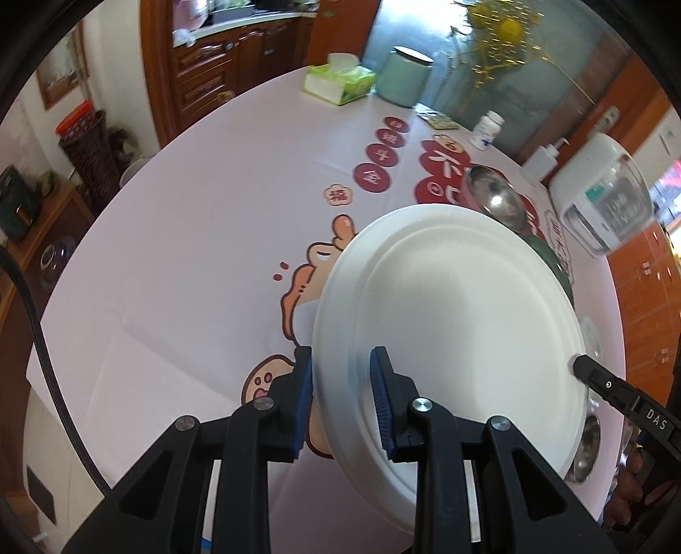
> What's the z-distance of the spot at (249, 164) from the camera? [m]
approximately 0.302 m
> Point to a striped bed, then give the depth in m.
not visible
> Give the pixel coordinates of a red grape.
not found
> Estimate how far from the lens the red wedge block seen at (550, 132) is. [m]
no red wedge block in this image
